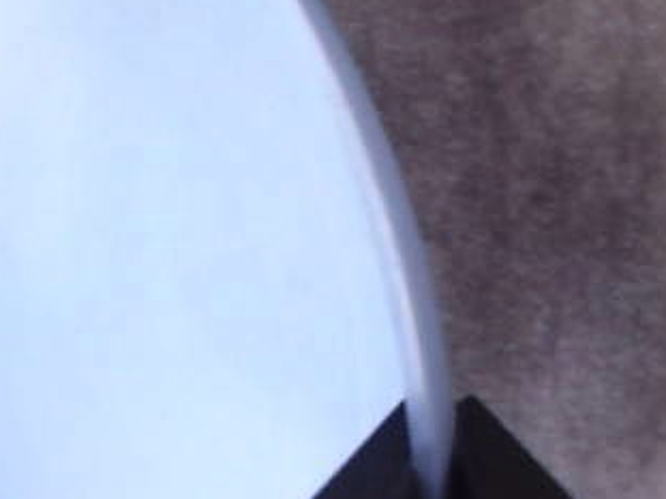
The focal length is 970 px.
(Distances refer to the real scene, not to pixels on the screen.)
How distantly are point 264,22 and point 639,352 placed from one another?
8.4 cm

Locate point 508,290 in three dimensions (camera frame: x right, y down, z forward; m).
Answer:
(0.032, 0.008, 0.177)

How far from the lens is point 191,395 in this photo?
0.167 metres

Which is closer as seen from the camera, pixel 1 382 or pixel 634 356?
pixel 634 356

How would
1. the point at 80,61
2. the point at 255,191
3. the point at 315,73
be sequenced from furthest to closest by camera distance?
the point at 80,61 → the point at 255,191 → the point at 315,73

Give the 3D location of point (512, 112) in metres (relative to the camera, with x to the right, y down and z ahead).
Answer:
(0.033, -0.025, 0.176)

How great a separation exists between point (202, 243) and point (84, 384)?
0.047m

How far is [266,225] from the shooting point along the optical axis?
14.5 centimetres

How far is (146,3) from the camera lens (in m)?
0.148

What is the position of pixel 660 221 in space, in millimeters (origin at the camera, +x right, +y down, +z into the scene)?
(55, -5, 160)

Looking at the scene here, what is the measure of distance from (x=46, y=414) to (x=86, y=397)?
14 mm

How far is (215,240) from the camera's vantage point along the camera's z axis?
0.155 m

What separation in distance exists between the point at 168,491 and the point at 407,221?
0.319 feet

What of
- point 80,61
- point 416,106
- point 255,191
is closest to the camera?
point 255,191

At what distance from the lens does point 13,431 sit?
20.4 cm

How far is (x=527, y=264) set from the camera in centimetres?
17.5

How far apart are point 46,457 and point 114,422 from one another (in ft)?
0.078

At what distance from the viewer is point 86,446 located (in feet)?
0.621

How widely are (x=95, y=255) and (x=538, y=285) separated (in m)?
0.080

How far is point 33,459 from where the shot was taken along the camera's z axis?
0.202m

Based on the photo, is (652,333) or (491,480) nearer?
(491,480)

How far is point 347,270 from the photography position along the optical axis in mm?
134

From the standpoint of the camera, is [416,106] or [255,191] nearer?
[255,191]
